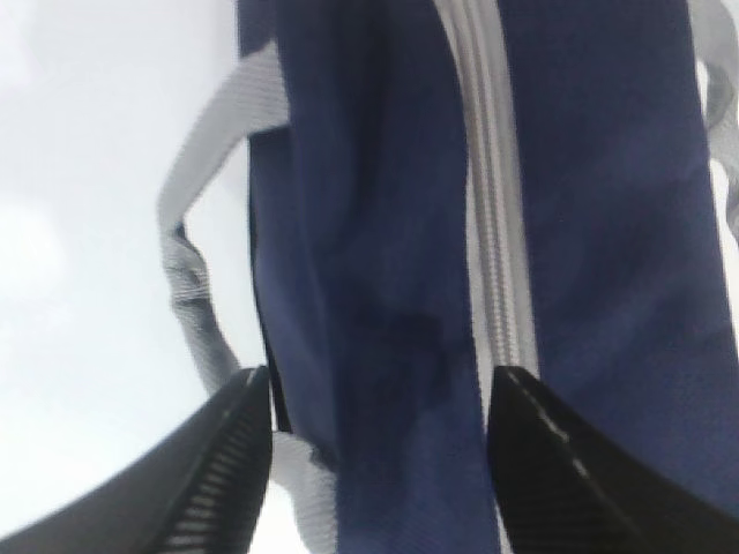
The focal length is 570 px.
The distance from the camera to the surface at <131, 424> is 29.4 centimetres.
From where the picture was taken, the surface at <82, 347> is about 29.2 centimetres away.
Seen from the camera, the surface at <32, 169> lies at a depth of 28.6 centimetres.
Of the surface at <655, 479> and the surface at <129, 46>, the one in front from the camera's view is the surface at <655, 479>.
